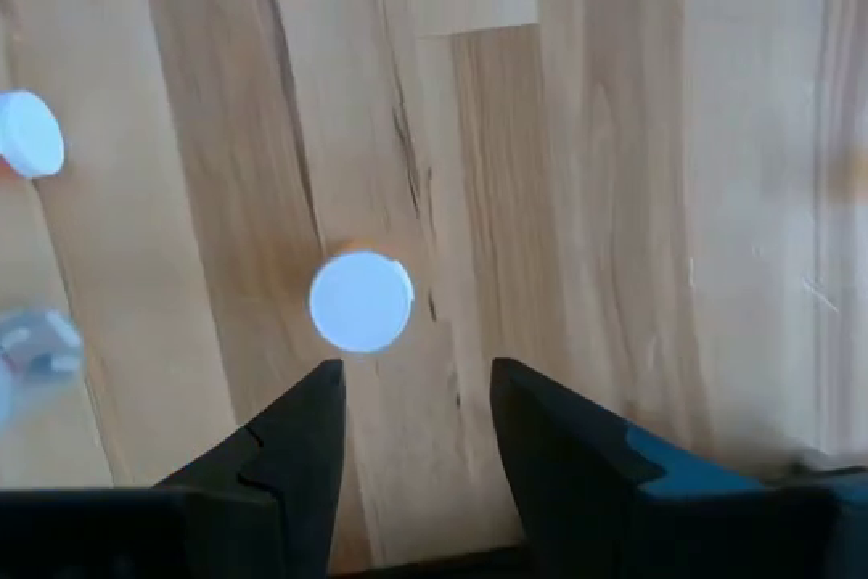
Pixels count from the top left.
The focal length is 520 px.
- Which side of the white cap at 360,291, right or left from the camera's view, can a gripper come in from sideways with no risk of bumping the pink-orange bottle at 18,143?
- right
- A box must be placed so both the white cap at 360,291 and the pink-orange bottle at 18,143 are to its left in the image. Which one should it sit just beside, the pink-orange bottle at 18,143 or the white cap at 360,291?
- the white cap
